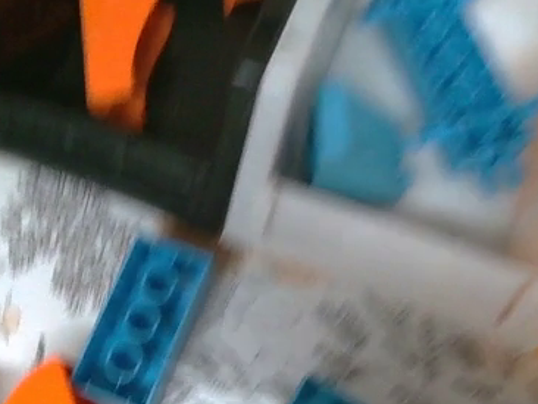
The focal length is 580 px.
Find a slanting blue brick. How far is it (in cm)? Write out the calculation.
Pixel: (140, 325)
Endpoints: (108, 401), (183, 243)
Size in the image = sqrt((183 - 108)^2 + (401 - 243)^2) = 175 px
Real size: about 6.5 cm
Distance from the camera = focal length * real size / size in the image = 580 * 6.5 / 175 = 21.5 cm
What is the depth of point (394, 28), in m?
0.257
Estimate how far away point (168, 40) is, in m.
0.279
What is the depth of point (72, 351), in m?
0.236
